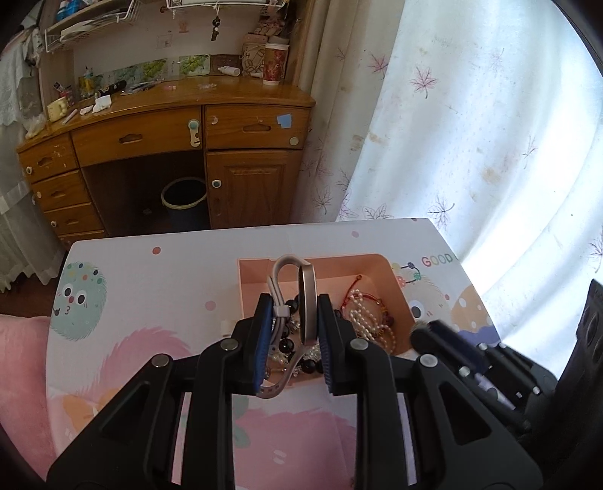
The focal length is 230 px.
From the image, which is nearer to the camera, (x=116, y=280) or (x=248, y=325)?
(x=248, y=325)

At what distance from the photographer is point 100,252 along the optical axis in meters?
0.249

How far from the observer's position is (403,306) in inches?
9.28

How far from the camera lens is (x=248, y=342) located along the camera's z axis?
3.23 inches

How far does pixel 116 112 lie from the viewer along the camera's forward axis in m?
0.464

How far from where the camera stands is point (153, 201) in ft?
3.741

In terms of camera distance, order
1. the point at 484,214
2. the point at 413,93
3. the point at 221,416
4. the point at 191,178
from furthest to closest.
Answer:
the point at 191,178 → the point at 413,93 → the point at 484,214 → the point at 221,416

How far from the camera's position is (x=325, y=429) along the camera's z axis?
169 mm

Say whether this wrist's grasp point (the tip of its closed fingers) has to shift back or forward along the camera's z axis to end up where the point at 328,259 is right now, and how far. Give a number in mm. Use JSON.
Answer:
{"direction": "forward", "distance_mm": 131}

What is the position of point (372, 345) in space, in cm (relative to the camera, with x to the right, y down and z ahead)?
(2.9, 4.1, 7.6)

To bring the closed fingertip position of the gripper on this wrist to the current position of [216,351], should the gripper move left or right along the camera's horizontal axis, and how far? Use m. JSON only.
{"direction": "left", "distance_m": 0.029}

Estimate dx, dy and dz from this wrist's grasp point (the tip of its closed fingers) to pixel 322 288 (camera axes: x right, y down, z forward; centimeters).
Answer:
(3.3, 3.0, 15.1)

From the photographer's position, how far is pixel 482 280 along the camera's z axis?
311 mm

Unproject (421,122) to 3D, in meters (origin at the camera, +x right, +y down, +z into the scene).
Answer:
(0.255, -0.232, 0.380)

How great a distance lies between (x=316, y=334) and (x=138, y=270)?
257mm

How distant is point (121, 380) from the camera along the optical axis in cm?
15.6

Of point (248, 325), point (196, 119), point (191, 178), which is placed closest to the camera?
point (248, 325)

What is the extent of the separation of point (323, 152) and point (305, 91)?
290mm

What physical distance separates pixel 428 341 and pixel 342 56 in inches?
27.70

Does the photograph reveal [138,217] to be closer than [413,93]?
No

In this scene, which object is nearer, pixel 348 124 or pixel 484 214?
pixel 484 214

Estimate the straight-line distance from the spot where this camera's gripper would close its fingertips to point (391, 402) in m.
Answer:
0.087

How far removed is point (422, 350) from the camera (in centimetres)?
12.4

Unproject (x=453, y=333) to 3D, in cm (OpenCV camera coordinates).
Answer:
(11.0, 6.7, 12.3)

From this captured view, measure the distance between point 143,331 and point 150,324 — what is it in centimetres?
1.2

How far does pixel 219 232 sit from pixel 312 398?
245mm

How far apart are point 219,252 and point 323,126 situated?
550 millimetres
